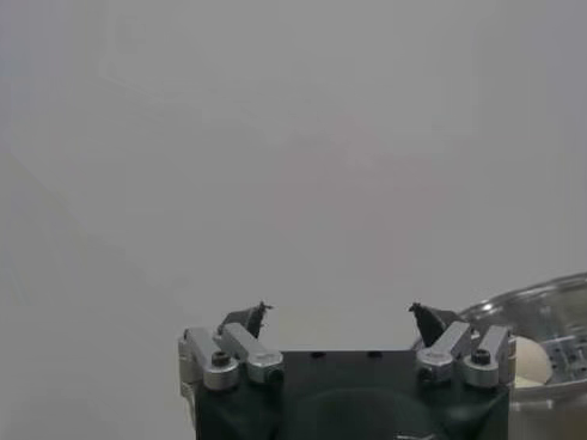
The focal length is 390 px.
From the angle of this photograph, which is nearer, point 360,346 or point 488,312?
point 488,312

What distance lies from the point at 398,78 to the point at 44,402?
0.808 m

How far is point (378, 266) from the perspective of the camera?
0.681m

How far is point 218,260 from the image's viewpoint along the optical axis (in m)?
0.668

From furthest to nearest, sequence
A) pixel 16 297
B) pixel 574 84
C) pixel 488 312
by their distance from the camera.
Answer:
pixel 574 84 → pixel 16 297 → pixel 488 312

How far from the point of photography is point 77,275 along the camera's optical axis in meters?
0.656

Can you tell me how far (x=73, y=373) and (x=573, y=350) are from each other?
716 millimetres

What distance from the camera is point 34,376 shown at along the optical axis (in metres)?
0.643

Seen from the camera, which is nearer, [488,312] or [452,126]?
[488,312]

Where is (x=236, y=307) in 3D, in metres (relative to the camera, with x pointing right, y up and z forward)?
(-0.095, -0.147, 0.665)

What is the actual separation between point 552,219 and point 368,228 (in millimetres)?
363

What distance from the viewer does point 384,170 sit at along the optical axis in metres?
0.698

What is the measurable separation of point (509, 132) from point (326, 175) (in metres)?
0.370

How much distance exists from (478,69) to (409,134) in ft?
0.651

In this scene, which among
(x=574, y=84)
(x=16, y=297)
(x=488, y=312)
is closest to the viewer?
(x=488, y=312)

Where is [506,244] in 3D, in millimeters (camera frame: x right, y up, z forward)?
(395, -45, 701)

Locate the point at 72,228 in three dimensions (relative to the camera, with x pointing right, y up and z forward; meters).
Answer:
(-0.357, -0.014, 0.658)

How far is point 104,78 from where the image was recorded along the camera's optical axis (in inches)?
26.38

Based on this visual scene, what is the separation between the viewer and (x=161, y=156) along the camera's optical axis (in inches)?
26.43

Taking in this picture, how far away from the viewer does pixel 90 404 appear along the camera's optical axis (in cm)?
64.7

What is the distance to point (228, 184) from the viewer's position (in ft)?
2.219

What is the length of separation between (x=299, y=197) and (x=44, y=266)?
16.74 inches

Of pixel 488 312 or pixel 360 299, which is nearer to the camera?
pixel 488 312
